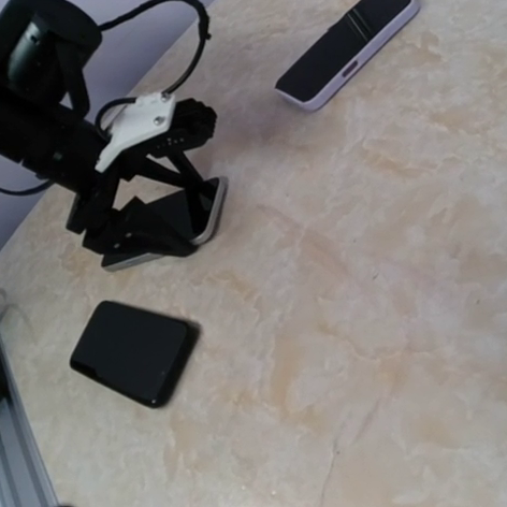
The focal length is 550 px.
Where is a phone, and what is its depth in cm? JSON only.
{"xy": [133, 350], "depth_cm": 43.2}
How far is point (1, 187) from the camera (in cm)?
71.9
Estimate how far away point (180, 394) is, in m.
0.391
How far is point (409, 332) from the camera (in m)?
0.322
